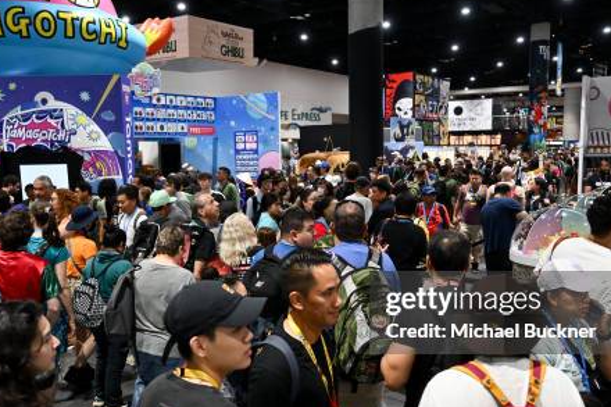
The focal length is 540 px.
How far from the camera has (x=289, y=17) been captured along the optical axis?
18.8m

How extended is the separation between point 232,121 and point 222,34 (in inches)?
91.6

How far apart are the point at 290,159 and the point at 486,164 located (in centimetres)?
620

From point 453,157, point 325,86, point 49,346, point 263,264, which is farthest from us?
point 325,86

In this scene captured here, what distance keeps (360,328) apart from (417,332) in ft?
1.45

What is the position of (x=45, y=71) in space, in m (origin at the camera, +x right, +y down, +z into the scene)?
(-3.68, -1.86, 7.56)

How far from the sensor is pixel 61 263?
398 centimetres

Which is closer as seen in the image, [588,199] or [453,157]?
[588,199]

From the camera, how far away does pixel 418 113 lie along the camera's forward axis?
67.2 feet

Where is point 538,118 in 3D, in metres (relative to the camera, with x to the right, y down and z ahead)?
(8.41, -3.06, 19.75)

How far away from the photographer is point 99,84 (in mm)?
8199

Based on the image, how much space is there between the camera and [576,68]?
34.5 m

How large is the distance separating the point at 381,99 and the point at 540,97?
12116 millimetres

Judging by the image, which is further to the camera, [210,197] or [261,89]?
[261,89]

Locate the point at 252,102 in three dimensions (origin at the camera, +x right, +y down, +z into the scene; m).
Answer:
(-1.42, -2.69, 14.31)

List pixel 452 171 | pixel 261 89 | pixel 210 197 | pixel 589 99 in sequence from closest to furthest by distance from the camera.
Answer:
pixel 210 197 → pixel 589 99 → pixel 452 171 → pixel 261 89

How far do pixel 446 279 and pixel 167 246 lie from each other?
1.71 metres

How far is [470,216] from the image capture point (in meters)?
7.68

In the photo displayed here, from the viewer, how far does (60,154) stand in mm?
7846

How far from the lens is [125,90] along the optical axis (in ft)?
27.8

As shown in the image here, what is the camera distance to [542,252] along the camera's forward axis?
4.05m

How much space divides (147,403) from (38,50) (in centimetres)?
674
